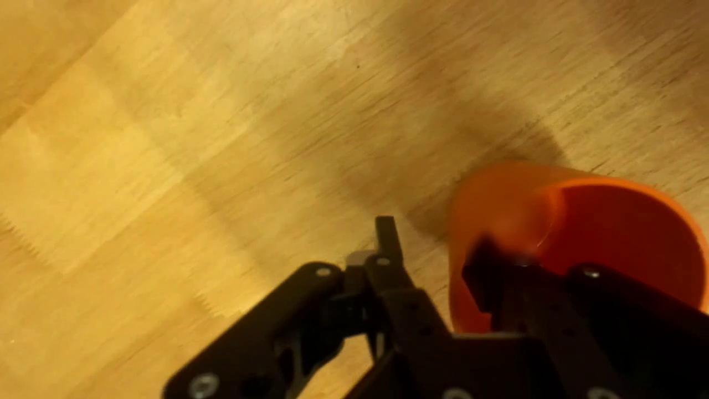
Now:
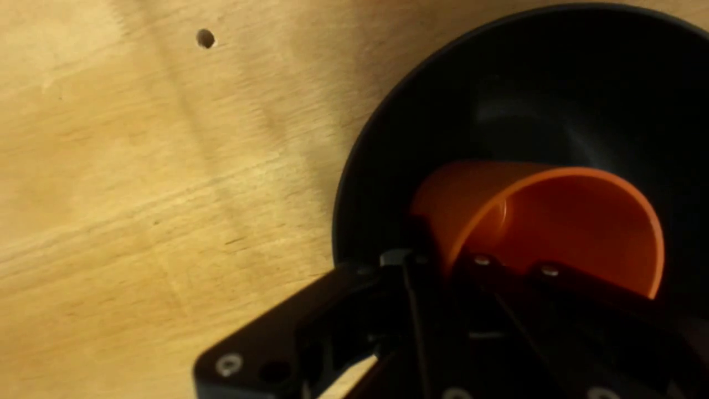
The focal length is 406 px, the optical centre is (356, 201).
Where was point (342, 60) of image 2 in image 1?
out of view
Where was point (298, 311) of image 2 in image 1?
on the gripper
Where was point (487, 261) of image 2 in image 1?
on the gripper
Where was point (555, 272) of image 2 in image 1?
on the gripper
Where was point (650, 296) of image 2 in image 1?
on the gripper
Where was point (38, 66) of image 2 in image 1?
[325, 37]
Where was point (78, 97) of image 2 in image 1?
[378, 57]
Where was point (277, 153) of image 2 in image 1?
[640, 39]
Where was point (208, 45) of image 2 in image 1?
out of view
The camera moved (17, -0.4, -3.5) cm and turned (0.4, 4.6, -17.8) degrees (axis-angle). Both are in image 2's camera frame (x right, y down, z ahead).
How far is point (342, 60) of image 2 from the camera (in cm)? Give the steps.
Match in image 1: out of view, so can't triangulate
Estimated depth ≈ 20.8 cm
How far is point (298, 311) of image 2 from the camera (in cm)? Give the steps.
Match in image 1: it moves with the camera, so can't triangulate
Estimated depth ≈ 10.2 cm
